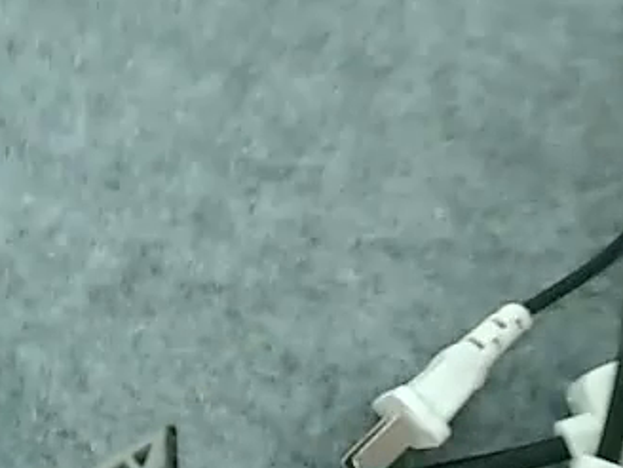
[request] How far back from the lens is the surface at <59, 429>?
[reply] 0.185 m.
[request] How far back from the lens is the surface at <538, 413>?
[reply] 0.201 m.
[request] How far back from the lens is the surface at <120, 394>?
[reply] 0.190 m.
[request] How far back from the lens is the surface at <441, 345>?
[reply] 0.203 m.
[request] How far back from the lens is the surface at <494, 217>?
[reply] 0.220 m.
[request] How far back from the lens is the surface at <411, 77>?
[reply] 0.235 m.
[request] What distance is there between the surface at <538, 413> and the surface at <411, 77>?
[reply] 0.094 m.
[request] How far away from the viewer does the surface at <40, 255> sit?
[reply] 0.201 m.
